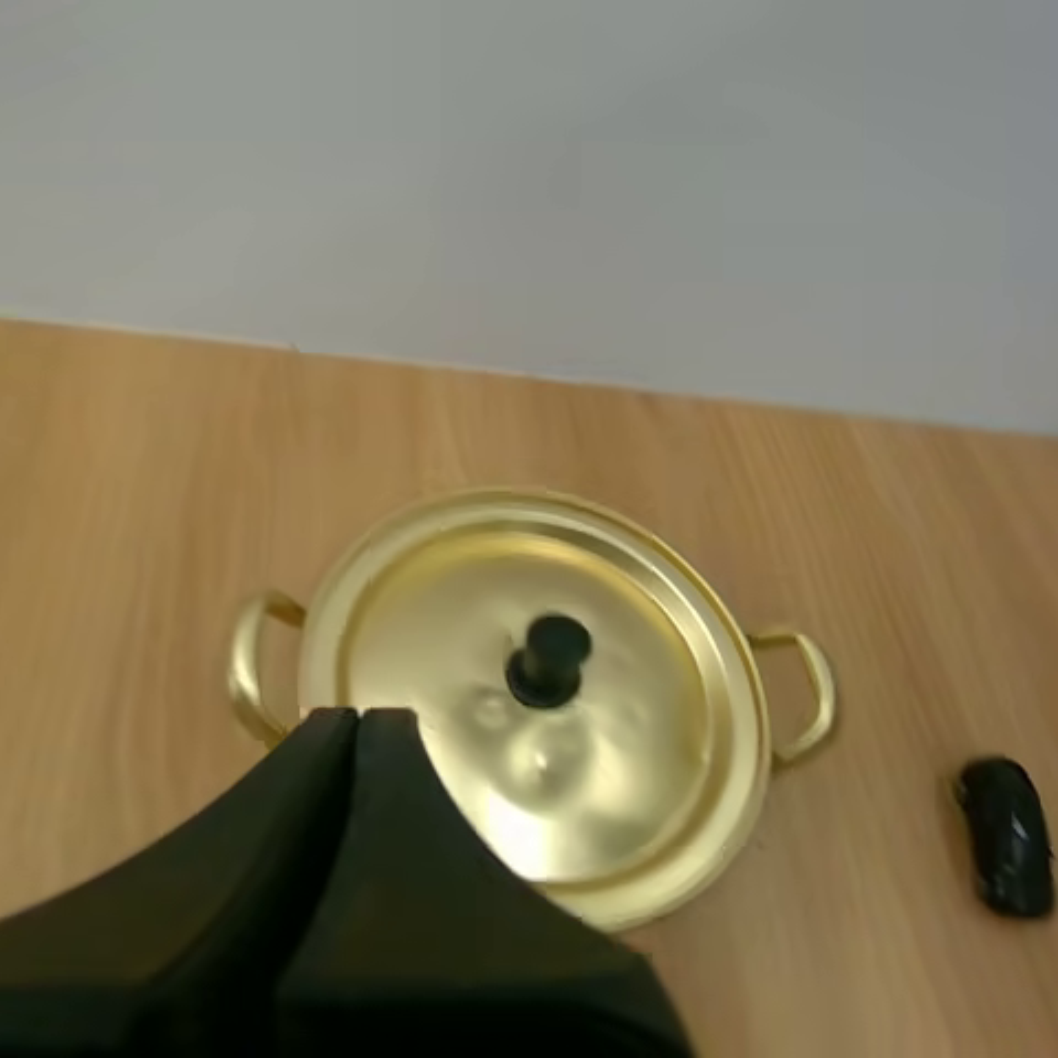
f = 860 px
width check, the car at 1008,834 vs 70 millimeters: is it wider no
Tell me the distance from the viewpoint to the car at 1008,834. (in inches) 14.2 inches
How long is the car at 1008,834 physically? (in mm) 66 millimeters
